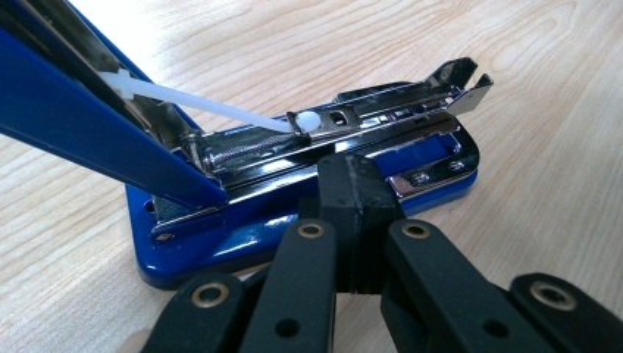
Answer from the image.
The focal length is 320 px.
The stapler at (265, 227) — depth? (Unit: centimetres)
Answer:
approx. 10.4 centimetres
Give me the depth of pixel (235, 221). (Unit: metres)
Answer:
approx. 0.103 metres
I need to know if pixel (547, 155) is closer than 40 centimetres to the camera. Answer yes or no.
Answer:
yes
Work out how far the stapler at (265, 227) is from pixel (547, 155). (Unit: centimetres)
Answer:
approx. 14.4 centimetres
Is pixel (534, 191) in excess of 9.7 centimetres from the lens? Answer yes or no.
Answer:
yes
